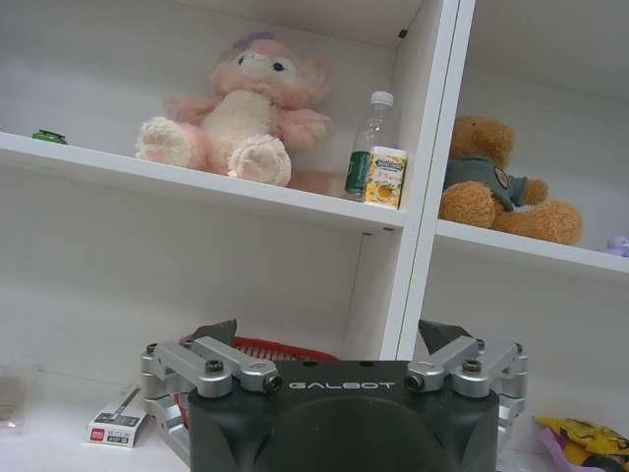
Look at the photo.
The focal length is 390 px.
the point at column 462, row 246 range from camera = 52.9 centimetres
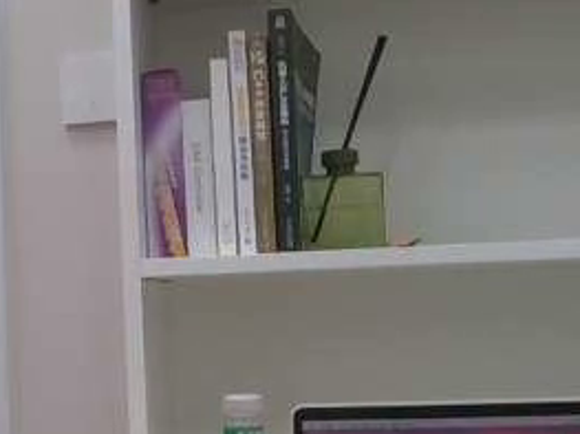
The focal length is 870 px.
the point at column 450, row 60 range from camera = 112.6 centimetres
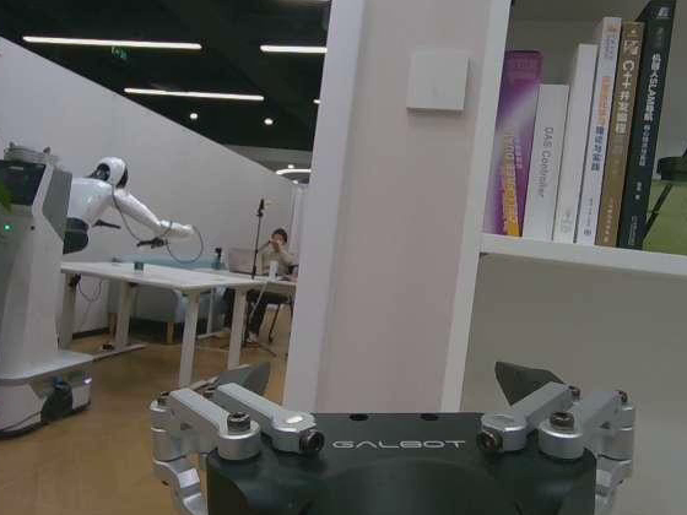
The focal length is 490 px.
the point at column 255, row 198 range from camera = 634.6 centimetres
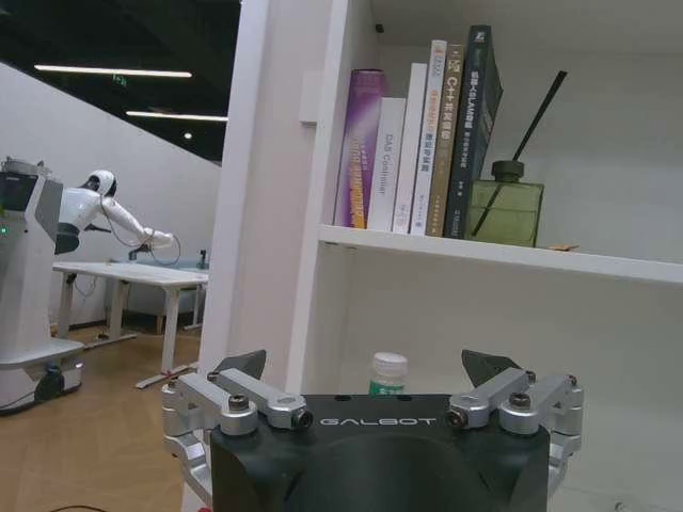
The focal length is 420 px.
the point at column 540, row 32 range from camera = 60.3 centimetres
